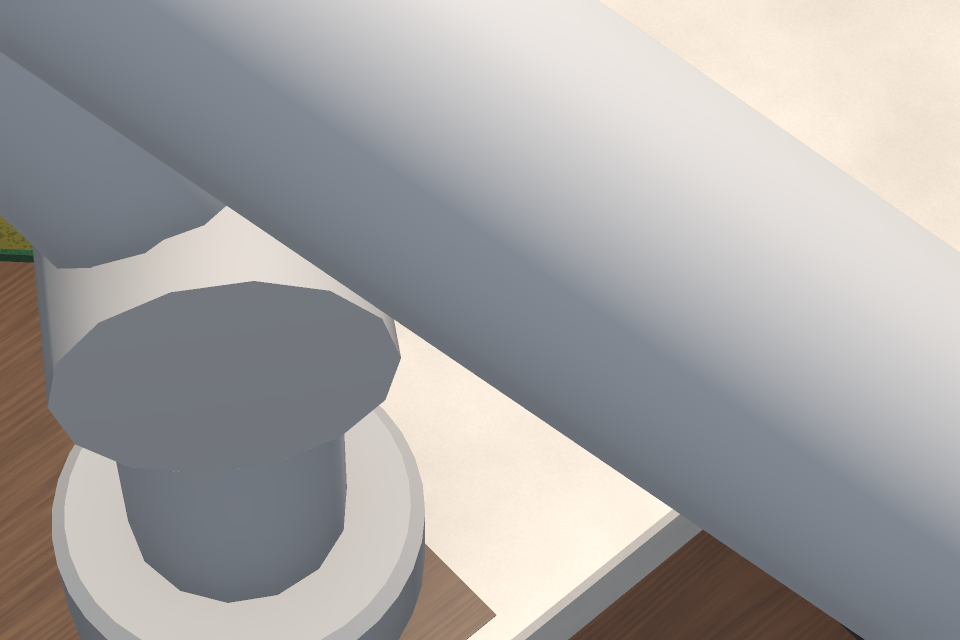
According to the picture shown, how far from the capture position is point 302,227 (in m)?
0.39

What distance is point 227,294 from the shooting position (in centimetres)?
53.2

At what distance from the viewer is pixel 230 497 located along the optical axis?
0.63 metres

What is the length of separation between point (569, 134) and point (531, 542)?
1.218ft

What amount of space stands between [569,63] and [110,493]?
1.156 ft

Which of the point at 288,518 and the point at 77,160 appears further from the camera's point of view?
the point at 288,518

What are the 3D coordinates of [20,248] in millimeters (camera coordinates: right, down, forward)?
(-143, -22, 774)

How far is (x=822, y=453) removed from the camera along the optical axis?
1.243 feet

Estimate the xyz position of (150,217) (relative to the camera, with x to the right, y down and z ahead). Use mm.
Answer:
(-70, -22, 528)

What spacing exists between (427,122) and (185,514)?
11.47 inches

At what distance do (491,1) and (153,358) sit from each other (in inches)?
7.69

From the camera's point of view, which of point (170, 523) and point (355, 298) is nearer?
point (355, 298)

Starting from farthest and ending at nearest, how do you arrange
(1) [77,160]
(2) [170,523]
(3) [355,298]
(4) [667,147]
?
(2) [170,523] > (3) [355,298] > (1) [77,160] > (4) [667,147]

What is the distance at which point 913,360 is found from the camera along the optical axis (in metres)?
0.38

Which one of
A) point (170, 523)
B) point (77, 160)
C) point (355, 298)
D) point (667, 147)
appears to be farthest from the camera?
point (170, 523)

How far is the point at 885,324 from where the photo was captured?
0.38 meters

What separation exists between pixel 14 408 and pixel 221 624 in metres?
0.12

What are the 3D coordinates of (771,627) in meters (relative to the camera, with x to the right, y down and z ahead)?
(0.163, 0.172, 1.398)

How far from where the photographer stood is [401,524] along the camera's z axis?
2.278 feet

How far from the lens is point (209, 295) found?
53.2 centimetres

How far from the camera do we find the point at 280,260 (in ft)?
1.76

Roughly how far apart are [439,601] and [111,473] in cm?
10.1
